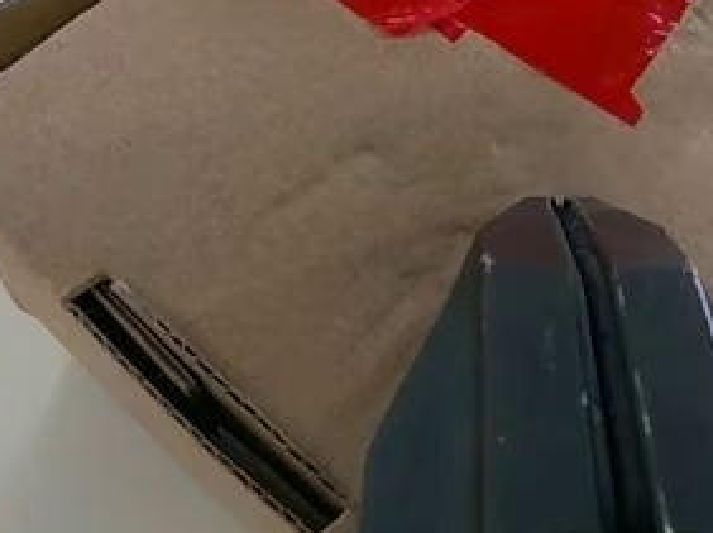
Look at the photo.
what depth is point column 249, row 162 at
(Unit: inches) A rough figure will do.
approx. 4 in
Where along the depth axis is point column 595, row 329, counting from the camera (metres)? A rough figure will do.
approx. 0.07 m
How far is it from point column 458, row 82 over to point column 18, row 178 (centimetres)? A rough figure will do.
approx. 5 cm
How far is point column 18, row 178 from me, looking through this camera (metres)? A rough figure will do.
approx. 0.11 m
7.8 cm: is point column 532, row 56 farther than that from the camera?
yep
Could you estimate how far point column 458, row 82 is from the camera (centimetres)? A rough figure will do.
approx. 11 cm
